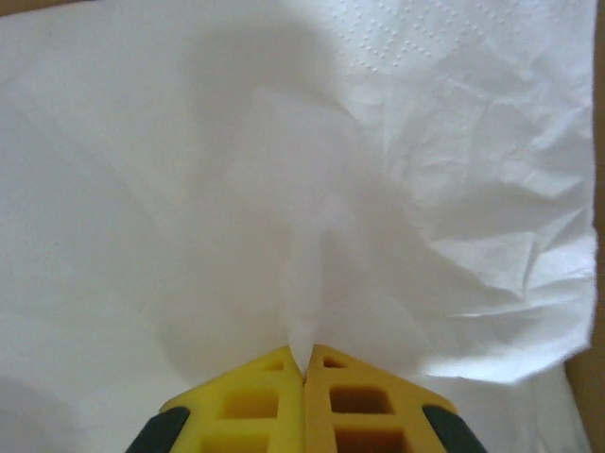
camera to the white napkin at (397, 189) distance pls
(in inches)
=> Maybe 4.2 inches.
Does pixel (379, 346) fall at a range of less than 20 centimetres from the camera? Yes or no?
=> Yes.
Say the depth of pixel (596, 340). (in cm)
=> About 10.9 centimetres.
